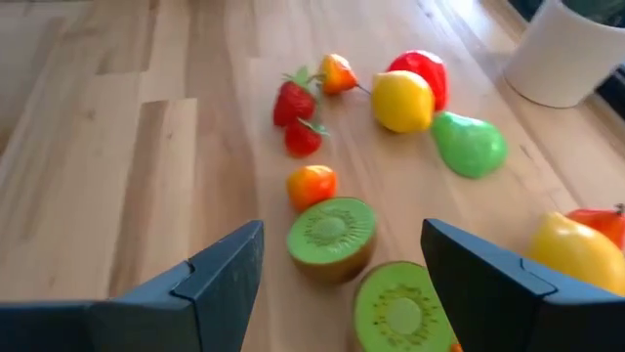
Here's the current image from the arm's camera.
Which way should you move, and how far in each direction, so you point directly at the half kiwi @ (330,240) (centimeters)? That's 0.4 cm left and 3.3 cm down.
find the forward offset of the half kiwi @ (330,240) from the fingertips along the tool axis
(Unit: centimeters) 4.6 cm in the pointing direction.
